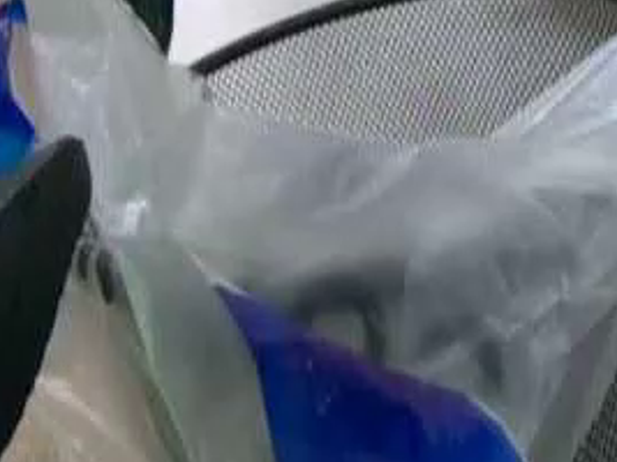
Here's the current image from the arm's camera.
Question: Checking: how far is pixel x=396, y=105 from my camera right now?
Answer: 40.1 cm

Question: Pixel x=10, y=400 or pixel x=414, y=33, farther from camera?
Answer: pixel x=414, y=33

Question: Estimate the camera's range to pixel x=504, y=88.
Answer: 36.0 cm

